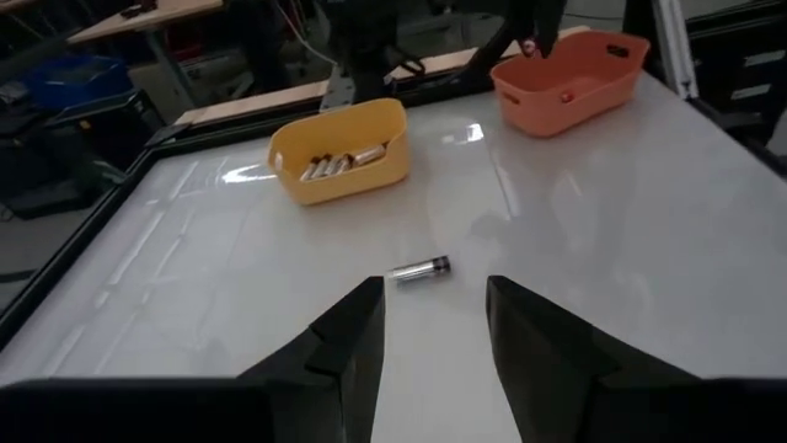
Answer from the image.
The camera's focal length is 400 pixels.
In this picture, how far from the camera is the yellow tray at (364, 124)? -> ~473mm
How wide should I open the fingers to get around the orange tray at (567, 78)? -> ~158mm
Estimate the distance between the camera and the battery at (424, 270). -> ~324mm
